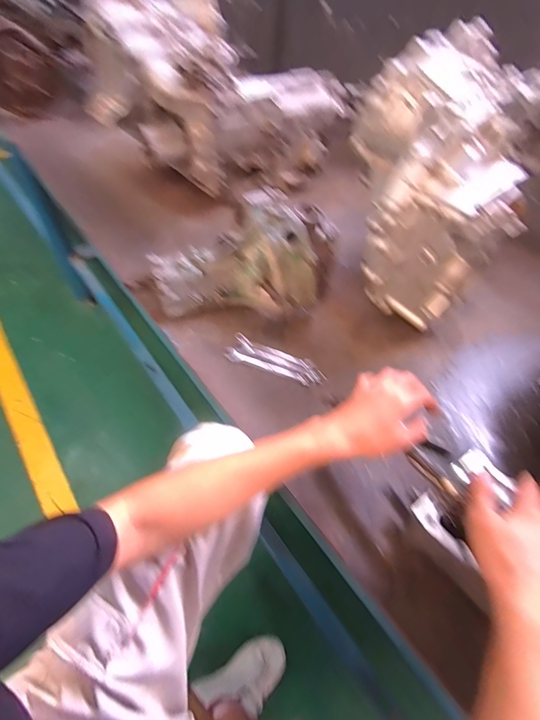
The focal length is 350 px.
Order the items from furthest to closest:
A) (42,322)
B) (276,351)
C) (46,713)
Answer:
(42,322) → (276,351) → (46,713)

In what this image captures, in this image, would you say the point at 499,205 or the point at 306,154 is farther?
the point at 306,154

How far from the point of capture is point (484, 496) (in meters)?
0.363

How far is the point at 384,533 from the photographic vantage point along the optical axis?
478 mm

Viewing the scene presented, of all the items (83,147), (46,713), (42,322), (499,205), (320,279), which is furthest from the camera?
(42,322)

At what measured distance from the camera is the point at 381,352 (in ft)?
2.245

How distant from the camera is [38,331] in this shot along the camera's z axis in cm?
163.6

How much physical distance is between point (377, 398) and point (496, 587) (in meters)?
0.211

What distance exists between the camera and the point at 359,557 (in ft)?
1.542

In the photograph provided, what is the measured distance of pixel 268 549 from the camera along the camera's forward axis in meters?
1.037

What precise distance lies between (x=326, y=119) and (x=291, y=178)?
0.650 feet

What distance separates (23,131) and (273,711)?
6.212ft

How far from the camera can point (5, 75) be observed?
1159 millimetres

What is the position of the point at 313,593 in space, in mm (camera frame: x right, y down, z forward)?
(115, 619, 928)

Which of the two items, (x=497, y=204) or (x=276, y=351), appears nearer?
(x=497, y=204)

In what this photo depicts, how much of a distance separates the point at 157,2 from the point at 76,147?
626 millimetres

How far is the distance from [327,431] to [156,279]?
0.430 meters

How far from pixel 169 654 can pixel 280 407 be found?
1.171ft

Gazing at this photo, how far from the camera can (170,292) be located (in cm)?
66.1

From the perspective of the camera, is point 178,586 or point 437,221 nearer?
point 178,586

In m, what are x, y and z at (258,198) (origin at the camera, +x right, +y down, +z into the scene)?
(-0.025, -0.338, 0.731)

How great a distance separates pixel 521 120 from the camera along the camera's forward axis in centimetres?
57.2

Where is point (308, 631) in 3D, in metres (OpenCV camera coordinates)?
(0.096, 0.680, 0.878)
